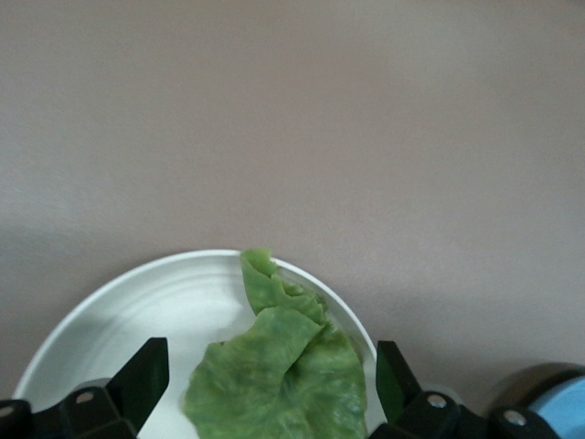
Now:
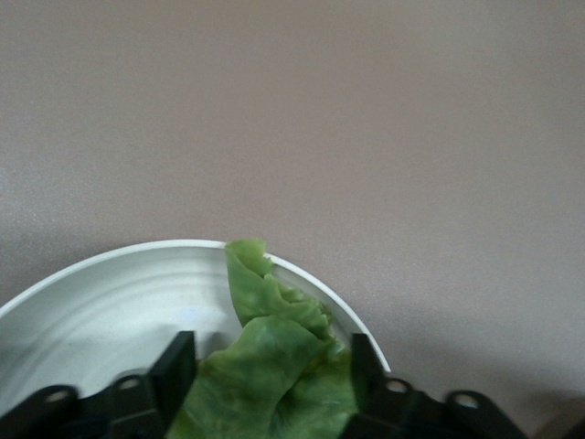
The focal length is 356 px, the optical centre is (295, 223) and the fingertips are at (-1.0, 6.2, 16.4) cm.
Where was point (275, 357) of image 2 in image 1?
[282, 338]
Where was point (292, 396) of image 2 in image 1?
[297, 367]
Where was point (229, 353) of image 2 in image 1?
[246, 336]
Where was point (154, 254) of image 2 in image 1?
[183, 263]
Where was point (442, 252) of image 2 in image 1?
[420, 248]
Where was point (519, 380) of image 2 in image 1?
[487, 351]
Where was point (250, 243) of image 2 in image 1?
[259, 251]
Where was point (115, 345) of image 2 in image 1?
[157, 332]
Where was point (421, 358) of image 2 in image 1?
[403, 335]
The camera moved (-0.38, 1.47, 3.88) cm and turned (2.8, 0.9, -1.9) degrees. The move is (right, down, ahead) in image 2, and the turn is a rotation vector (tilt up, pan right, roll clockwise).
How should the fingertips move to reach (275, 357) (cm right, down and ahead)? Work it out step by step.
Same point in image 1: (282, 338)
Lens distortion: small
Corrected for the turn = (282, 338) rotated by (-2.8, -0.9, 1.9) degrees = (272, 357)
Disparity in x = 272 - 275 = -3 px, too small to triangulate
Depth by eye ≈ 14.8 cm
Right of the camera = (x - centre x) × depth / focal length = (275 - 295) × 14.8 / 356 = -0.8 cm
Down from the camera = (y - centre y) × depth / focal length = (357 - 223) × 14.8 / 356 = 5.6 cm
From the fingertips = (right, down, depth) - fingertips = (-0.8, 5.6, 14.8) - (-1.0, 6.2, 16.4) = (0.2, -0.6, -1.6) cm
Between the fingers? yes
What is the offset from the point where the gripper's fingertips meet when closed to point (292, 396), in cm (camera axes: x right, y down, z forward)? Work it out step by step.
Same point in image 1: (297, 367)
Lens distortion: small
Corrected for the turn = (297, 367) rotated by (-2.8, -0.9, 1.9) degrees = (286, 388)
Disparity in y = 388 - 396 = -8 px, too small to triangulate
Depth by eye ≈ 15.4 cm
Right of the camera = (x - centre x) × depth / focal length = (292 - 295) × 15.4 / 356 = -0.1 cm
Down from the camera = (y - centre y) × depth / focal length = (396 - 223) × 15.4 / 356 = 7.5 cm
From the fingertips = (right, down, depth) - fingertips = (-0.1, 7.5, 15.4) - (-1.0, 6.2, 16.4) = (0.9, 1.3, -1.0) cm
Between the fingers? maybe
